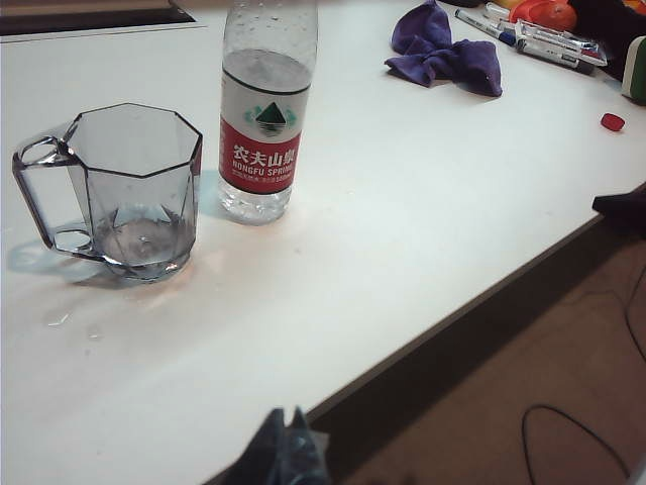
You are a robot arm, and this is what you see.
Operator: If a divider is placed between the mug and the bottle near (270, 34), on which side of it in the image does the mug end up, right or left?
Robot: left
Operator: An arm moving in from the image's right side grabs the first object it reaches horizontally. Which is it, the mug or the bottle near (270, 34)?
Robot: the bottle
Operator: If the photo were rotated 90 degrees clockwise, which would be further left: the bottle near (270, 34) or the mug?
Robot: the mug
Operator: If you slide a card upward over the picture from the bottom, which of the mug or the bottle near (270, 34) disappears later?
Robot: the bottle
